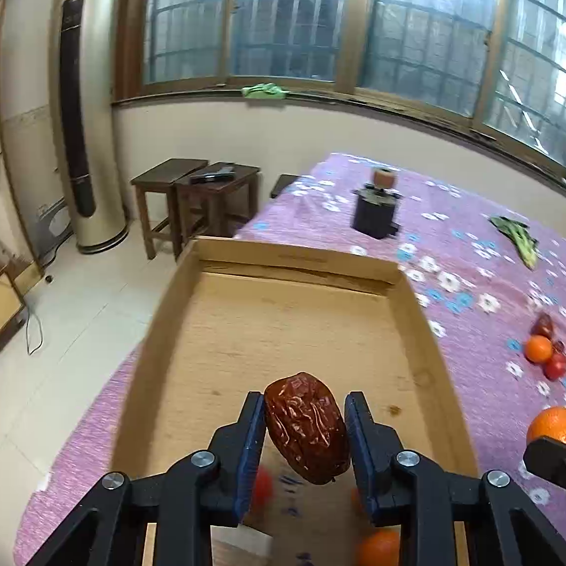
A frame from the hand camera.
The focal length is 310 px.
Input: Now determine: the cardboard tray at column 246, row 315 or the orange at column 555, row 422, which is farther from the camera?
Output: cardboard tray
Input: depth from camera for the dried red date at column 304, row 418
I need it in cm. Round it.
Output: 10
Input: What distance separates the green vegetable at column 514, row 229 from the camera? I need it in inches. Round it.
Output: 19
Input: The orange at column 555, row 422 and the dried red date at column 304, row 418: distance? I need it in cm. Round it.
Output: 12
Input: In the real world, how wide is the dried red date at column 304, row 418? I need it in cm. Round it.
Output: 3
